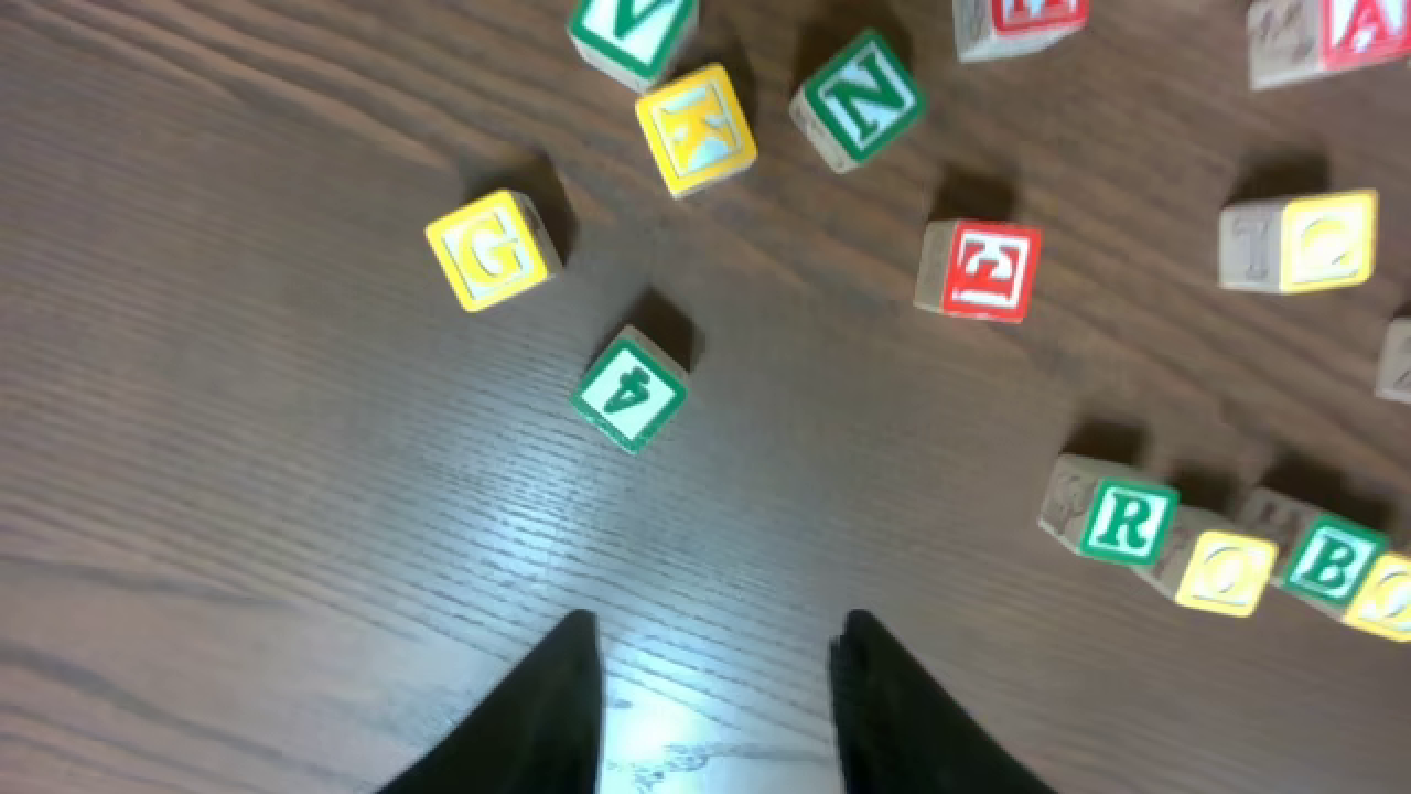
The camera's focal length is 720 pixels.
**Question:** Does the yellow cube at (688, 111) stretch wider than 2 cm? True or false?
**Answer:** true

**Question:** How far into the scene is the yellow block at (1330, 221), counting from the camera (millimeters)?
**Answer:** ~232 mm

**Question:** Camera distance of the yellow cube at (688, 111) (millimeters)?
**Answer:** ~219 mm

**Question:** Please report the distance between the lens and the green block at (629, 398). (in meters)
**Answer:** ~0.237 m

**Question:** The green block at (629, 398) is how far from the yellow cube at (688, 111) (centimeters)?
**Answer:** ~9.2 cm

